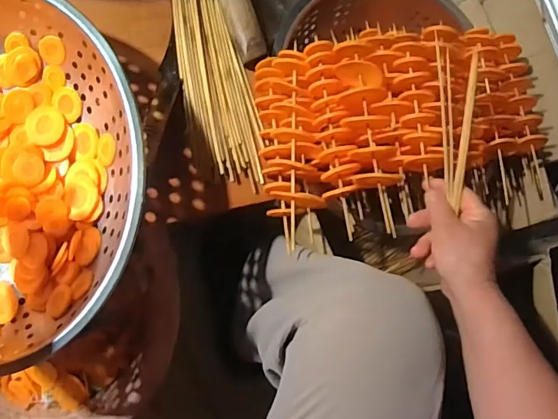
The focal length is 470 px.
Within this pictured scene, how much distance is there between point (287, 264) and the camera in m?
0.57

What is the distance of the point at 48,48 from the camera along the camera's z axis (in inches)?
16.15

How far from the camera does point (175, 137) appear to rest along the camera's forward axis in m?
0.50

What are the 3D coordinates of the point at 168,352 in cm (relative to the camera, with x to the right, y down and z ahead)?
(-14.3, 17.9, 56.9)

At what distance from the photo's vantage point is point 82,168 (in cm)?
43.2

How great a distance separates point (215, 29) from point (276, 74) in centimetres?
9.4

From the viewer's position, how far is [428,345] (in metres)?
0.35

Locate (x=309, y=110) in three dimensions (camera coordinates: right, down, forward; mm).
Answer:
(32, -106, 503)

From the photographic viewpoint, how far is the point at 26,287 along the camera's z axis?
0.40 meters

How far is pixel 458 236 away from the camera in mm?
417

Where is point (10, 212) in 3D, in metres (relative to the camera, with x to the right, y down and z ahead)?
(-0.260, 0.008, 0.403)

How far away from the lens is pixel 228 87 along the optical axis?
520 millimetres

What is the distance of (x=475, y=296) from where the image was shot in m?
0.39
